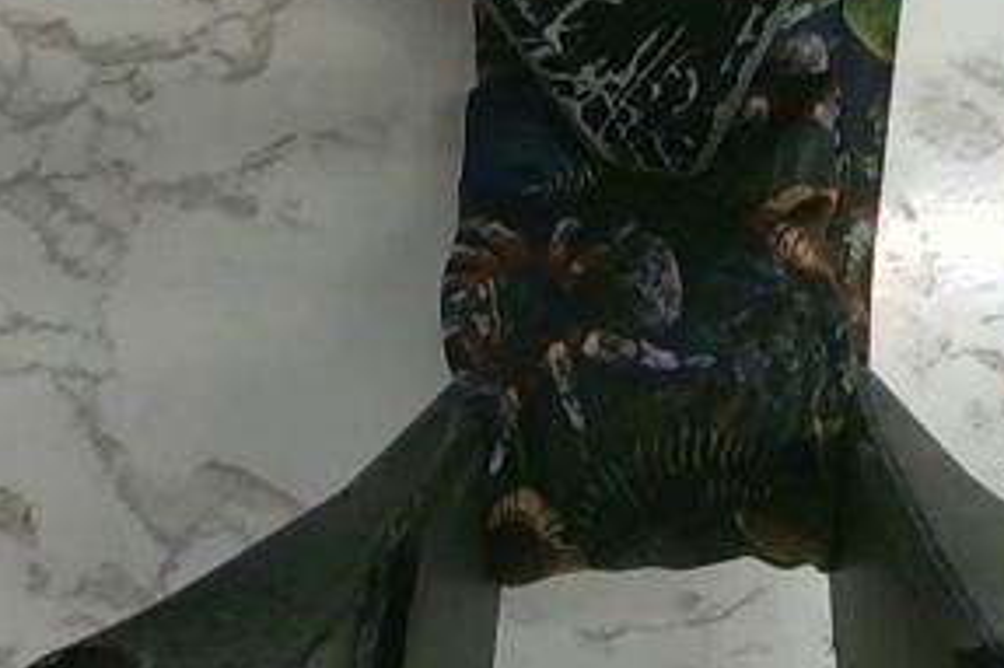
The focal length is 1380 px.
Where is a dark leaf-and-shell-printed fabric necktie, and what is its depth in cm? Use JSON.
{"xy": [655, 340], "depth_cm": 13.0}
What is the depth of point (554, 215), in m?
0.137
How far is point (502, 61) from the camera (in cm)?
14.4
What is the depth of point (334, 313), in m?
0.165
